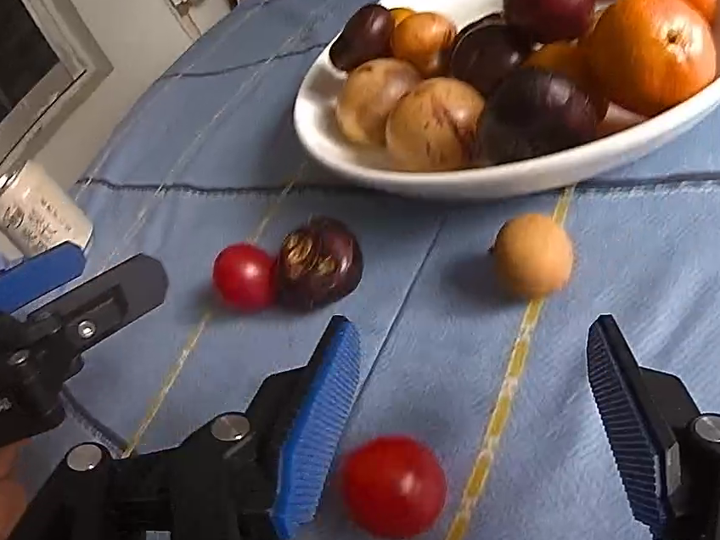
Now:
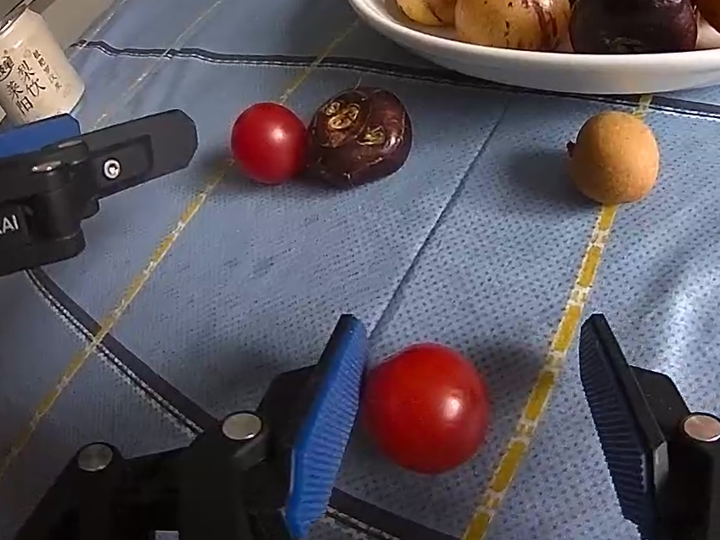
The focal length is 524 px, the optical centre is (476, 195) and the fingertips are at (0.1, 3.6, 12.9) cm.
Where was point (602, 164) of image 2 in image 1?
[513, 269]
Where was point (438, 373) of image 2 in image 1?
[395, 456]
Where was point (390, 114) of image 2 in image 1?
[338, 242]
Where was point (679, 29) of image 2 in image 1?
[574, 124]
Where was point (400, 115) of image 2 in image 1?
[348, 242]
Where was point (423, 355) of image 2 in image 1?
[381, 443]
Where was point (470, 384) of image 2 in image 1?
[423, 464]
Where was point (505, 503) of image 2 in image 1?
out of view
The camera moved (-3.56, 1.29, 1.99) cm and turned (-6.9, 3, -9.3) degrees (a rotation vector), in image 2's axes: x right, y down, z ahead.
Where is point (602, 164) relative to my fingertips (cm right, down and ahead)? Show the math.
Match in image 1: (513, 269)
Lens distortion: small
Corrected for the turn = (513, 269) rotated by (6.9, -3, 9.3) degrees = (478, 208)
Shift in x = 478 - 602 = -124 px
Pixels from centre = 478 - 476 = 2 px
Depth = (focal length * move right - pixels from centre * move ahead) / shift = (524 * (-3.56) - 2 * 1.99) / (-124) = (-1865.44 - 3.98) / (-124) = -1869.42 / (-124) = 15.1 cm
Right of the camera = (x - centre x) * depth / focal length = (602 - 476) * 15.1 / 524 = 3.6 cm
Down from the camera = (y - centre y) * depth / focal length = (164 - 195) * 15.1 / 524 = -0.9 cm
Offset = (right, down, depth) - fingertips = (3.6, -0.9, 15.1) - (0.1, 3.6, 12.9) = (3.5, -4.5, 2.2) cm
Would closing now pinch that exact spot? no
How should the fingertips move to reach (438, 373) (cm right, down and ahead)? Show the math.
Match in image 1: (395, 456)
Lens distortion: too large to triangulate
Depth by eye ≈ 10.9 cm
Right of the camera ≈ -0.8 cm
Down from the camera ≈ 3.9 cm
Offset = (right, down, depth) - fingertips = (-0.8, 3.9, 10.9) - (0.1, 3.6, 12.9) = (-0.9, 0.3, -2.0) cm
Would closing now pinch that exact spot? yes
